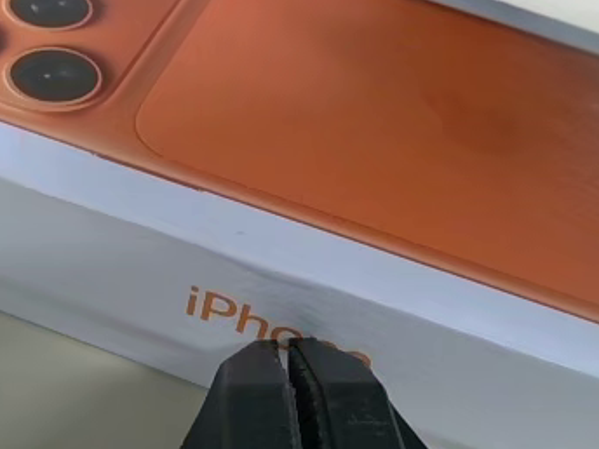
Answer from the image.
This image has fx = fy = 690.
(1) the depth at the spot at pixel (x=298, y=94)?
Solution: 120 millimetres.
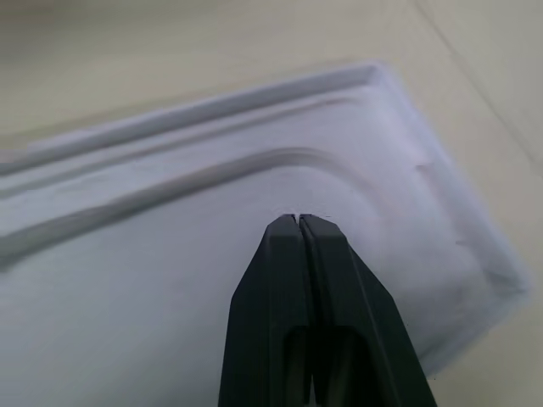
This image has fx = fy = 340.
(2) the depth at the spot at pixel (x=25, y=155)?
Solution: 94 millimetres.
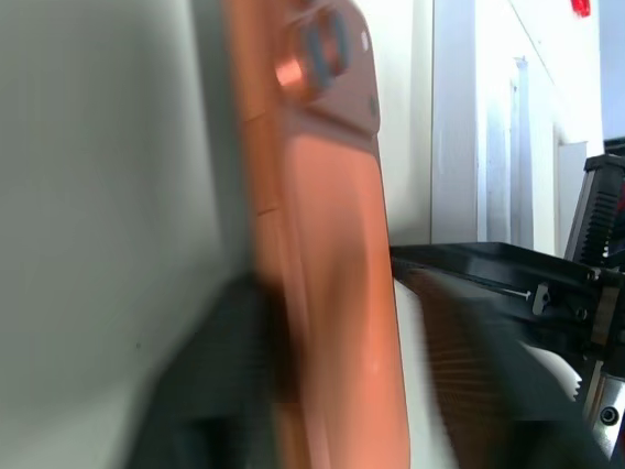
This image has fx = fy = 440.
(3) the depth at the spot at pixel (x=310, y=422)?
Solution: 90 millimetres.
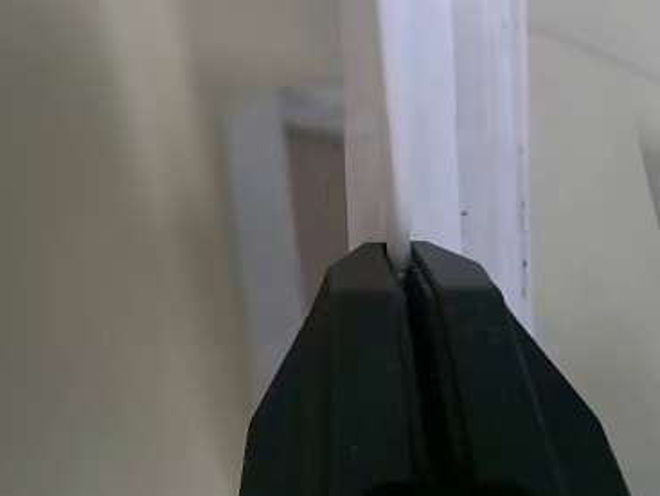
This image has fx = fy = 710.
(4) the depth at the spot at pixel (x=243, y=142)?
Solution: 189 millimetres.
